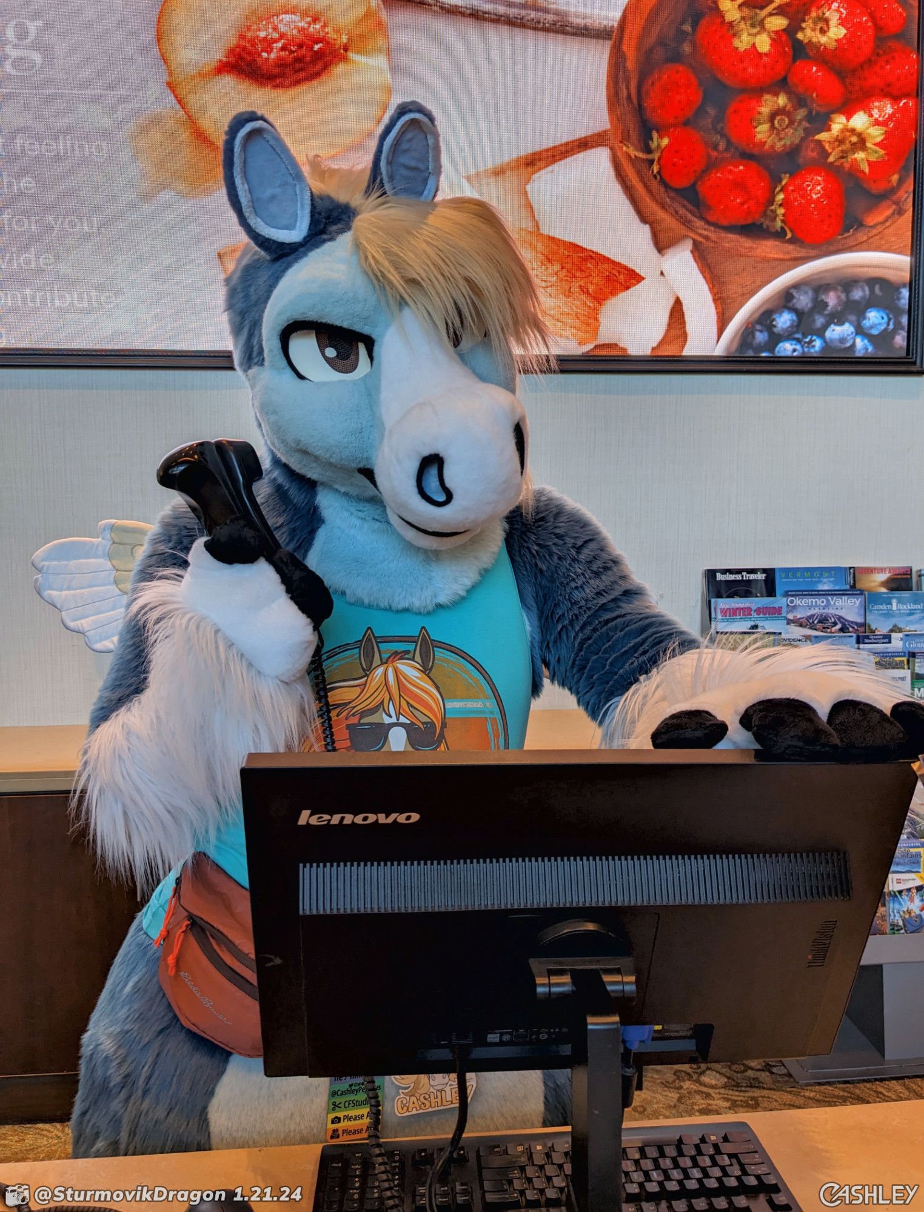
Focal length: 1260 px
<question>Depth estimate for the orange fanny pack located at (210, 956), please. I need it in m.</question>
<answer>1.104 m</answer>
<question>Please estimate how far the fursuit paw glove located at (257, 599) lies from the orange fanny pack located at (210, 956). I need it in m.</question>
<answer>0.326 m</answer>
<question>i need the depth for the fursuit paw glove located at (257, 599)
I need it in m.</question>
<answer>1.036 m</answer>
